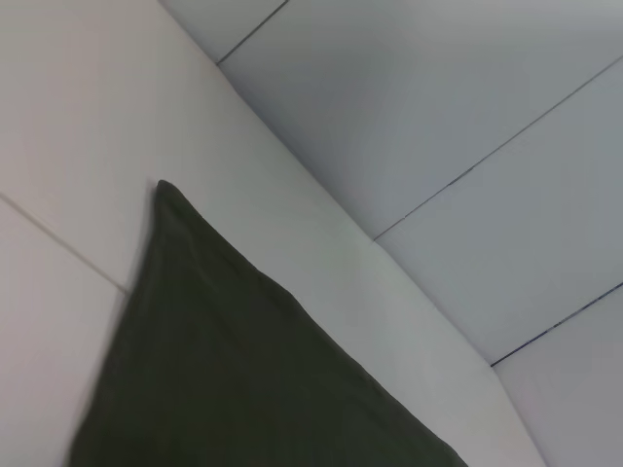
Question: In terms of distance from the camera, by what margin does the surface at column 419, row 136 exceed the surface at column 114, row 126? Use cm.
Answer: 47.6

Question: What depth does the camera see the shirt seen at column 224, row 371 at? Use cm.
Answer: 32.0

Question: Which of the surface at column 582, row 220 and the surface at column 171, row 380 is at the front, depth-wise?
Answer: surface at column 171, row 380

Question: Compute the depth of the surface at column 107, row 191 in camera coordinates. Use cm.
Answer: 34.9

